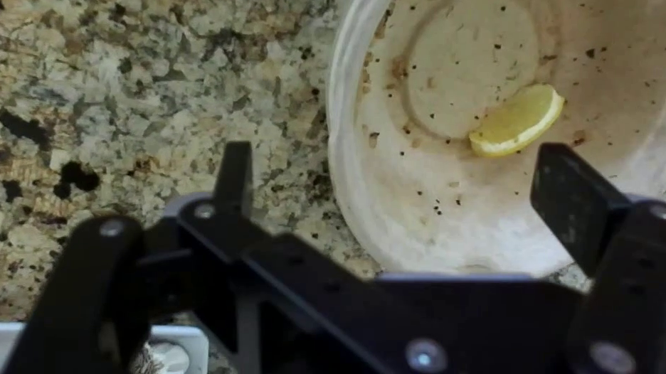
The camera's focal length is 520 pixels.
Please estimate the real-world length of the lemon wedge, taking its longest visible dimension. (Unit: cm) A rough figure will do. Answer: Approximately 6 cm
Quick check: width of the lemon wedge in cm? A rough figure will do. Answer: Approximately 3 cm
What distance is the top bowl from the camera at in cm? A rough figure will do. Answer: Approximately 28 cm
